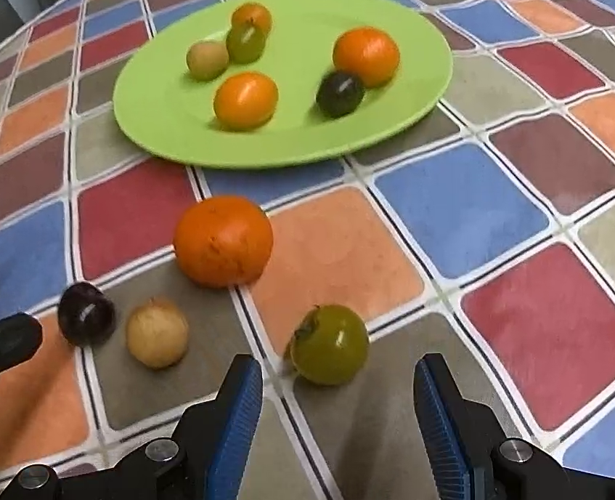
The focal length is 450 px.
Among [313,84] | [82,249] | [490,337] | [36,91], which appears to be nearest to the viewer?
[490,337]

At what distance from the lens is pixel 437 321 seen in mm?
172

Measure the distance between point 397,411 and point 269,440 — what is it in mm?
47

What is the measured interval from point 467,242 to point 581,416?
0.091 metres

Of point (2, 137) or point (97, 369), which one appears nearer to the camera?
point (97, 369)

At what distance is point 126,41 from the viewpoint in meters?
0.351

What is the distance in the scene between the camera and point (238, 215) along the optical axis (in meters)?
0.172

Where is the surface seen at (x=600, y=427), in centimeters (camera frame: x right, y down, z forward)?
(11.2, 7.0, 13.6)

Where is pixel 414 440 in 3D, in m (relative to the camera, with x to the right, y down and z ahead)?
(0.037, 0.067, 0.145)

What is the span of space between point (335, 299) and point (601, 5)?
456 mm

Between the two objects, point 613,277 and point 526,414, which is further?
point 613,277

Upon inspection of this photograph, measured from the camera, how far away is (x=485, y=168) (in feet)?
0.717

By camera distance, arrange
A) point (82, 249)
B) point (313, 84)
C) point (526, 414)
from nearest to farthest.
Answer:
1. point (526, 414)
2. point (82, 249)
3. point (313, 84)

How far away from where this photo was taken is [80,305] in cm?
16.6

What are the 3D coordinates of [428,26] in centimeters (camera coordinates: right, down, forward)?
(8.2, -15.6, 27.6)

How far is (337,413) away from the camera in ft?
0.505

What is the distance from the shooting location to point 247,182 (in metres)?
0.224

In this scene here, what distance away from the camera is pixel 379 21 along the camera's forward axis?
0.295m

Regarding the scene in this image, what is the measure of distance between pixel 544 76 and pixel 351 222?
0.196 meters

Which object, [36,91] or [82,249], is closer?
[82,249]

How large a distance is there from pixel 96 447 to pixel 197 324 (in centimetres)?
6.7

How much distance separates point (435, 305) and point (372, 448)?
6.3 centimetres

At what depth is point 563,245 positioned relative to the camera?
18.7cm
